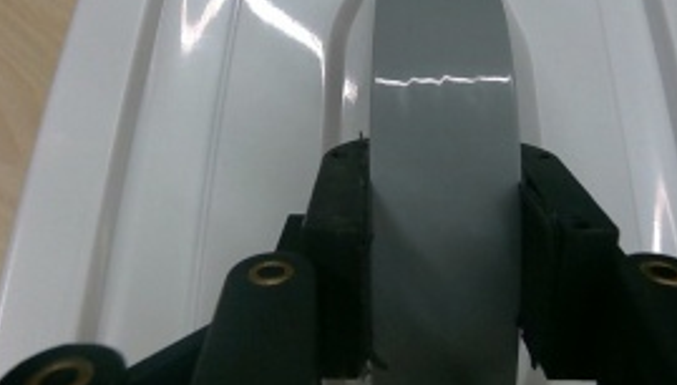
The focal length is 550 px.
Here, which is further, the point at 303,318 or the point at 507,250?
the point at 507,250

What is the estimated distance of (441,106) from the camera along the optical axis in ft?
0.290

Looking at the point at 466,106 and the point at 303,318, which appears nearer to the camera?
the point at 303,318

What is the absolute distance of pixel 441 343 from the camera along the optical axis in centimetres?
8.7

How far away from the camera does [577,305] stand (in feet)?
0.246

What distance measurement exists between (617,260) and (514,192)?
2.0 centimetres

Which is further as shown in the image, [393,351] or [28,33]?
[28,33]

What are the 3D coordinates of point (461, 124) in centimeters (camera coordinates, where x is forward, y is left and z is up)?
(8.8, -2.0, 1.1)

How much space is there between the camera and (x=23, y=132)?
0.862 ft

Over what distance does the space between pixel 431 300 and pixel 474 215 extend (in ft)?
0.049

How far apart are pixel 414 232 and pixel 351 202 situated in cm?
1.2

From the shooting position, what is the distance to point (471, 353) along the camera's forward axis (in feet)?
0.285

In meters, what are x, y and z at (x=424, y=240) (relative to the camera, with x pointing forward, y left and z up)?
(0.086, -0.014, -0.007)

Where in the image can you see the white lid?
(144,99)

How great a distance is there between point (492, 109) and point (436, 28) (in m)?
0.018

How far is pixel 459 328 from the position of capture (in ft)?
0.284

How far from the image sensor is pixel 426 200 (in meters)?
0.086

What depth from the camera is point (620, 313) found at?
67mm
